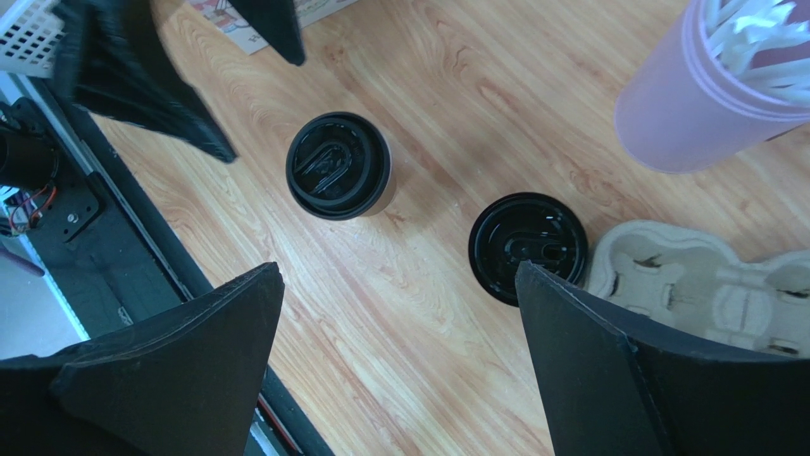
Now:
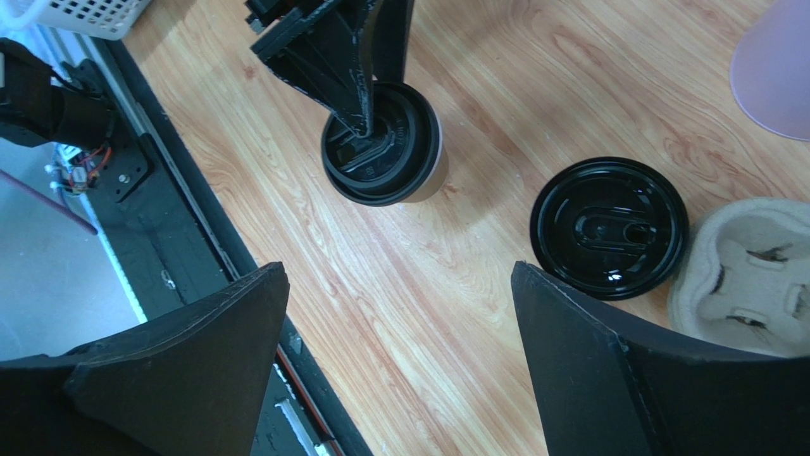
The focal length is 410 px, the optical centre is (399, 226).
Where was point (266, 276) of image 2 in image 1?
on the gripper
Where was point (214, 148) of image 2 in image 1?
[169, 185]
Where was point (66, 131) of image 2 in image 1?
[8, 172]
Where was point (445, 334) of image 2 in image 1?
[401, 347]
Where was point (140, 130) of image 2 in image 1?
[88, 169]
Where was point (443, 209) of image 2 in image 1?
[394, 237]
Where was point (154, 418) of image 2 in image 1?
on the gripper
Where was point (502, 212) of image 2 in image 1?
[445, 237]
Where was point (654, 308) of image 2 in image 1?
hidden
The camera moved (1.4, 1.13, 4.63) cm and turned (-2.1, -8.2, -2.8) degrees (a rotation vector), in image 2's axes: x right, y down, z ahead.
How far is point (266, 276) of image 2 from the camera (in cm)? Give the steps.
In image 1: it moves with the camera, so can't triangulate
Estimated depth ≈ 12.9 cm
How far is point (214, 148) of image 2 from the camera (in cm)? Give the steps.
In image 1: (169, 185)
Lens distortion: small
With the camera's turn undone = (169, 185) rotated by (2.1, 8.2, 2.8) degrees = (242, 164)
Disparity in x = 242 − 214 = 28 px
Pixels from centre = 242 − 399 = -157 px
Depth = (focal length × move right − pixels from centre × move ahead) ÷ disparity = (410 × 1.4 − (-157) × 4.63) ÷ 28 = (574 − (-726.91)) ÷ 28 = 1300.91 ÷ 28 = 46.5 cm
